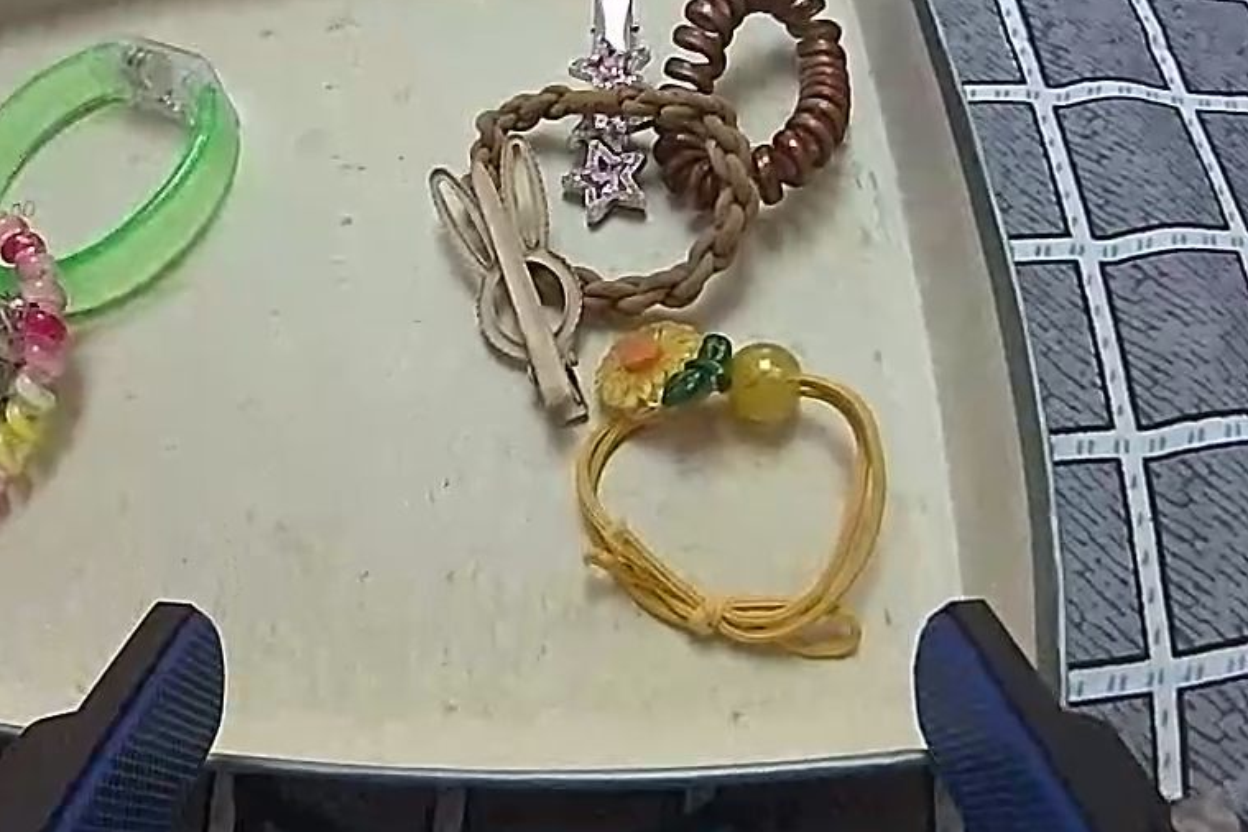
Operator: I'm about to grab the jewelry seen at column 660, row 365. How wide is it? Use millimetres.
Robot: 52 mm
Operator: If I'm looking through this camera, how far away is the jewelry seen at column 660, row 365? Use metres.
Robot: 0.170 m
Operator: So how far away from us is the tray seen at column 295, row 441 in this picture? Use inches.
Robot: 7.2 in
